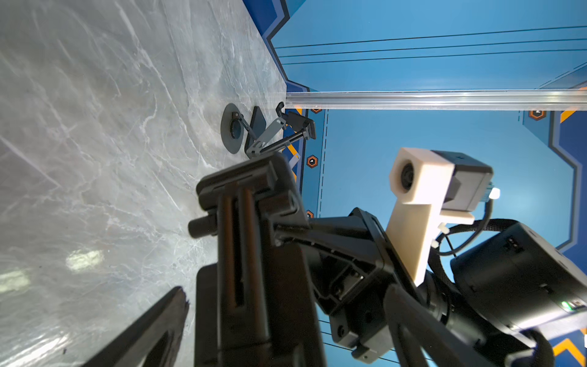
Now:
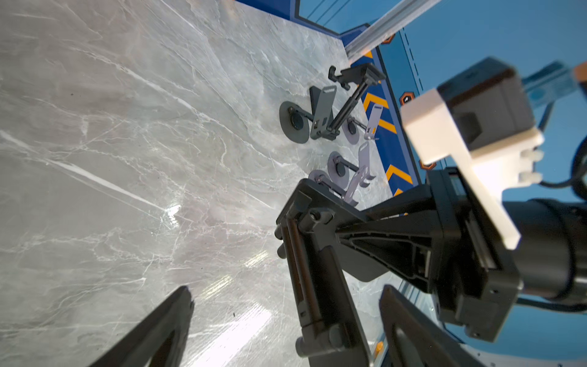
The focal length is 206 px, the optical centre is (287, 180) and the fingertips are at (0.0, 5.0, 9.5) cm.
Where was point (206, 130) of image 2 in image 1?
[140, 74]
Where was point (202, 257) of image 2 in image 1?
[50, 249]
